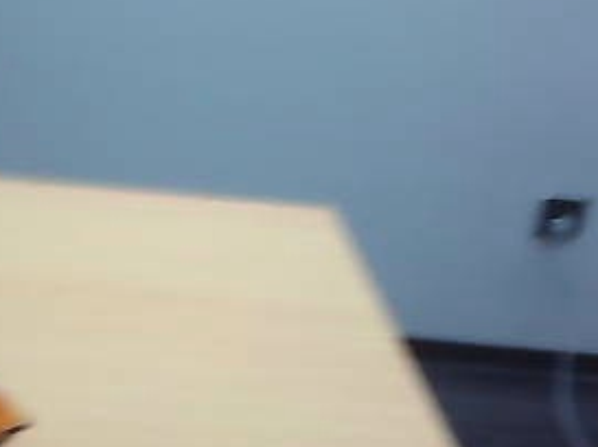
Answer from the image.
the surface at 66,270 compared to the surface at 410,340, nearer:
surface at 66,270
distance from the surface at 66,270 to the surface at 384,75 (centimetres):
134
real distance the surface at 410,340 to the surface at 542,285 (centimetres):
29
far object the surface at 217,110 vs the surface at 542,285:
surface at 542,285
range to the surface at 93,31 (centimetres):
175
depth reading for the surface at 384,75 (centimetres):
190
